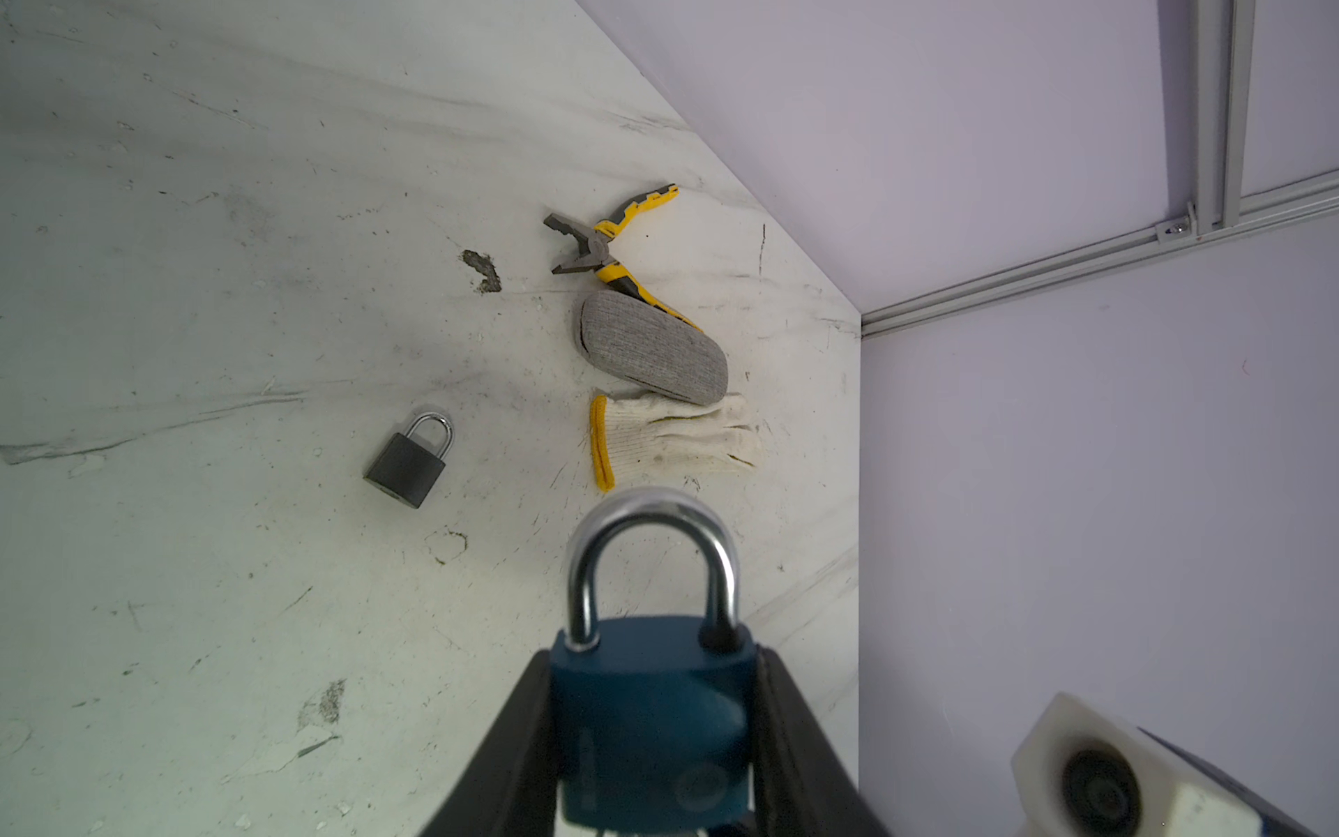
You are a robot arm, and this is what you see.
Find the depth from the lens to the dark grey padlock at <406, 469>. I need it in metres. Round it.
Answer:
0.26 m.
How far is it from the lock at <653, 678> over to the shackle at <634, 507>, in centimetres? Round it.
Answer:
3 cm.
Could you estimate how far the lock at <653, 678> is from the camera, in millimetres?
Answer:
80 mm.
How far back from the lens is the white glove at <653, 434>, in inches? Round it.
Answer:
16 in.
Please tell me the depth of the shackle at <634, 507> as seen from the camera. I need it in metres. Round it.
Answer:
0.08 m.
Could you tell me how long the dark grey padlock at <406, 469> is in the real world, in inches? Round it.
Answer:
2 in.
